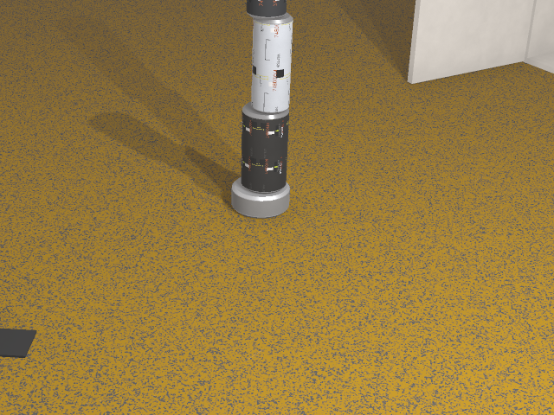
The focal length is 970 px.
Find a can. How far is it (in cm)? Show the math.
Position in the image: (259, 201)
Opposite edges: (232, 196), (288, 202)
Size in pixels = √((288 - 232)² + (202 - 196)²) = 56 px
Real size ≈ 8.3 cm
Distance = focal length · real size / size in pixels = 970 · 8.3 / 56 = 143.8 cm
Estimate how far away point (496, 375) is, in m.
1.09
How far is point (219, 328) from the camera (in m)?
1.16
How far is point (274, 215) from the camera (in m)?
1.40
